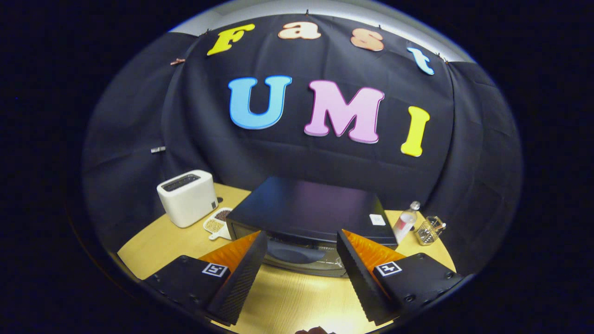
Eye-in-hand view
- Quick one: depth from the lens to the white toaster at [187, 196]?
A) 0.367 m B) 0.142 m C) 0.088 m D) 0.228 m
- A) 0.367 m
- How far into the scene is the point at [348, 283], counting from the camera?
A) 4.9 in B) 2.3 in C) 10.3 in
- C) 10.3 in
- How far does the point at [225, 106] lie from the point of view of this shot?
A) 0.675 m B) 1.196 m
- A) 0.675 m
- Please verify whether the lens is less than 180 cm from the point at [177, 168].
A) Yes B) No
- A) Yes
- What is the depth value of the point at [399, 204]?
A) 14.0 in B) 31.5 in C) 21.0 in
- B) 31.5 in
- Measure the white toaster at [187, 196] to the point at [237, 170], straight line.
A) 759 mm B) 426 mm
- B) 426 mm
